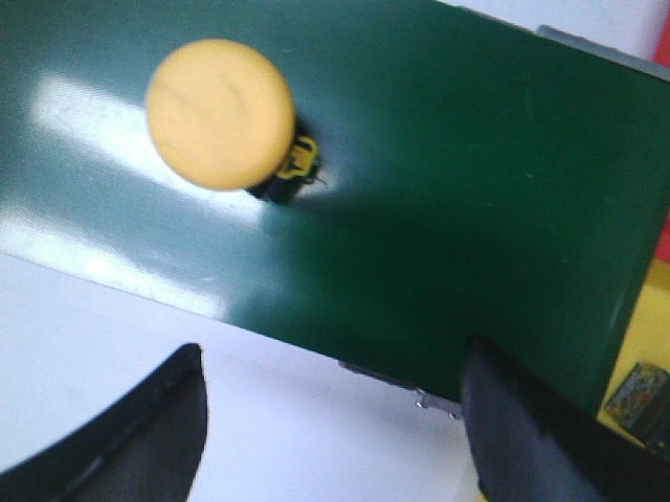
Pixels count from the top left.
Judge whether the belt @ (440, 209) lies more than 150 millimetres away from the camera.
Yes
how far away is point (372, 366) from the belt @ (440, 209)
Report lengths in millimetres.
Roughly 70 millimetres
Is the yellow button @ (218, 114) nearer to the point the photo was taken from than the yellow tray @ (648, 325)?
Yes
